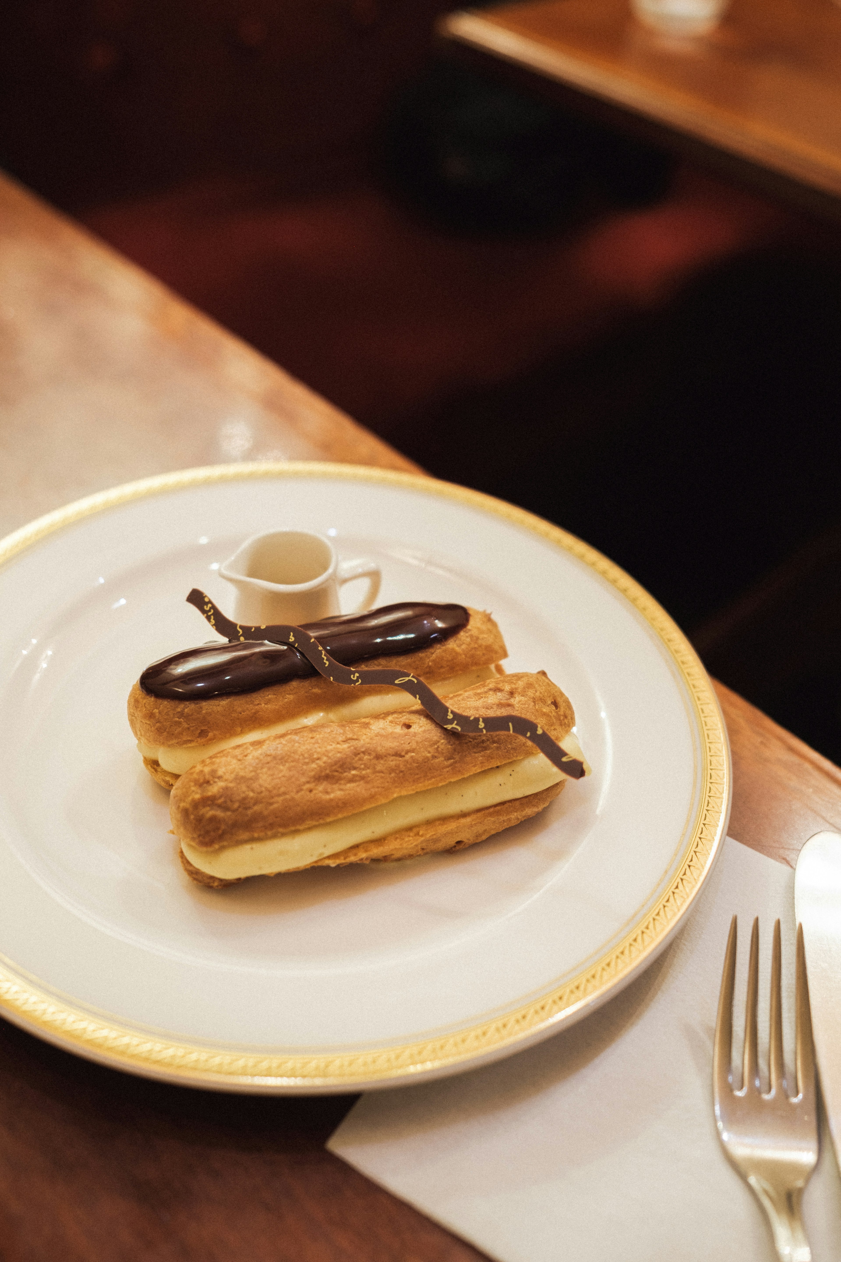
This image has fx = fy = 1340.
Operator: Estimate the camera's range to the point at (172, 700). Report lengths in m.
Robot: Approximately 0.372 m.
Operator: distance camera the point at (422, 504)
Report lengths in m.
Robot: Approximately 0.483 m.
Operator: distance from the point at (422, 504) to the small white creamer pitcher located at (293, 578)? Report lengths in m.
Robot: Approximately 0.075 m.
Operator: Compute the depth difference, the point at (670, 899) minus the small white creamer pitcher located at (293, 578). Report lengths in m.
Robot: Approximately -0.079 m.
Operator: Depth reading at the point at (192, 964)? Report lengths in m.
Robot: Approximately 0.337 m.
